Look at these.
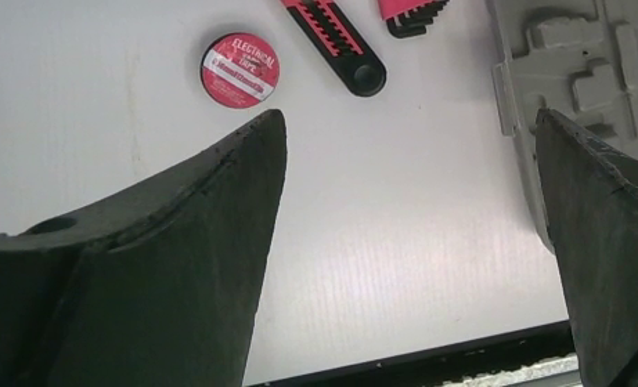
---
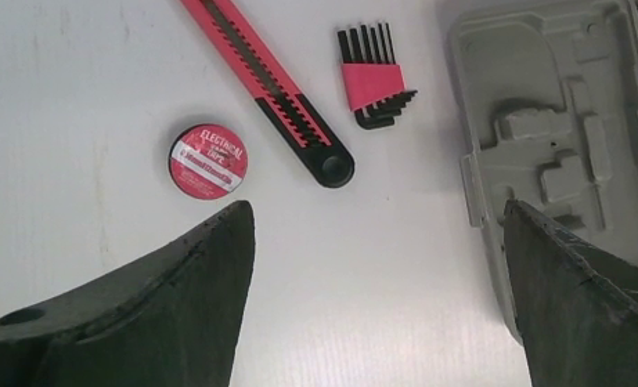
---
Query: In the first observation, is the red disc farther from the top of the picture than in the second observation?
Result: No
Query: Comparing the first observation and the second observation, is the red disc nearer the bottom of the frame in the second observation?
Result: Yes
